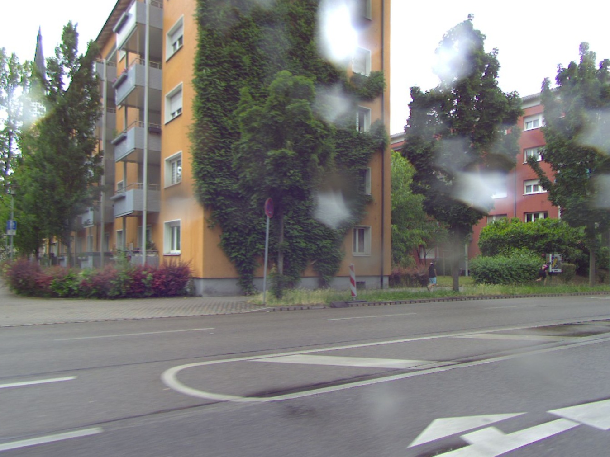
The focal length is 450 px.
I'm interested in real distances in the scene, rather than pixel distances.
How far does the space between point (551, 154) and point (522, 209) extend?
1733 centimetres

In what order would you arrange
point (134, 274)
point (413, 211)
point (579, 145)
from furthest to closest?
1. point (413, 211)
2. point (579, 145)
3. point (134, 274)

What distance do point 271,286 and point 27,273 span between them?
8937mm

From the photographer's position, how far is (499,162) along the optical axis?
63.4 feet

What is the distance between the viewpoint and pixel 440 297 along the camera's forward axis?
17549 millimetres

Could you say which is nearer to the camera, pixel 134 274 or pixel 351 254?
pixel 134 274

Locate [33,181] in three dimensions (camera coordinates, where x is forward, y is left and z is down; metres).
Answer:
(19.74, 12.63, -2.10)

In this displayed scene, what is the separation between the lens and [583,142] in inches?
942

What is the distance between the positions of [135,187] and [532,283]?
18.7 meters

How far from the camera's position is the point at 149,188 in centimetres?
2301

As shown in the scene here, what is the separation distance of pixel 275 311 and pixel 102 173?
1830 cm

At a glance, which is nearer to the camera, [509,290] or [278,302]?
[278,302]

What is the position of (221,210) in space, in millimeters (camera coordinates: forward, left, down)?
(16716, 3194, -659)

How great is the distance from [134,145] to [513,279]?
20.9 m

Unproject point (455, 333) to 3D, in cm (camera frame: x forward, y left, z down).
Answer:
(869, -282, 192)

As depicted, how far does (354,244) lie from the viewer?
21771 mm

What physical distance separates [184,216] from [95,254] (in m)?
10.9

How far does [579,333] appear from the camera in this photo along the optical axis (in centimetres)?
916

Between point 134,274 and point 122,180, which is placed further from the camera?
point 122,180

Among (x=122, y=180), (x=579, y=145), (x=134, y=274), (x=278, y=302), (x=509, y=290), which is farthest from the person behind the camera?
(x=579, y=145)

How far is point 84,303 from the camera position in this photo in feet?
42.0

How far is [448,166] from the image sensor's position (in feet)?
61.5

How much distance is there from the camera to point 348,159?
2105 centimetres
